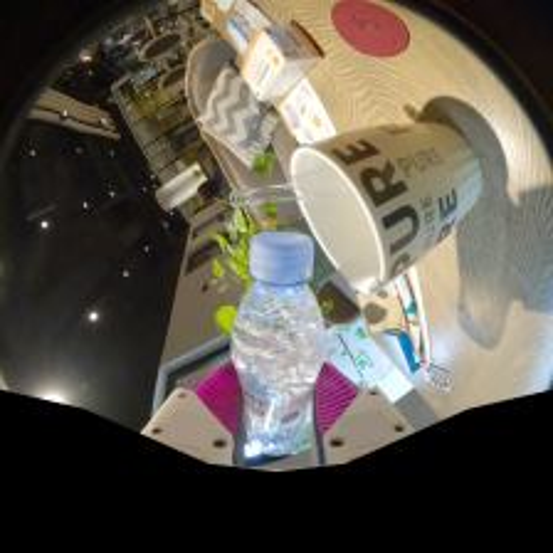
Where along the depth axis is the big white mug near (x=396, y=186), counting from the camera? 7.0cm
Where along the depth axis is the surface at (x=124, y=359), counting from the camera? 178.9cm
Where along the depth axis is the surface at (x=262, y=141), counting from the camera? 100.7cm
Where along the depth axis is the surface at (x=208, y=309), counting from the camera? 231.4cm
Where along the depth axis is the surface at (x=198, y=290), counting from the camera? 287.7cm
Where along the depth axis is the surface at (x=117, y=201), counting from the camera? 313.8cm
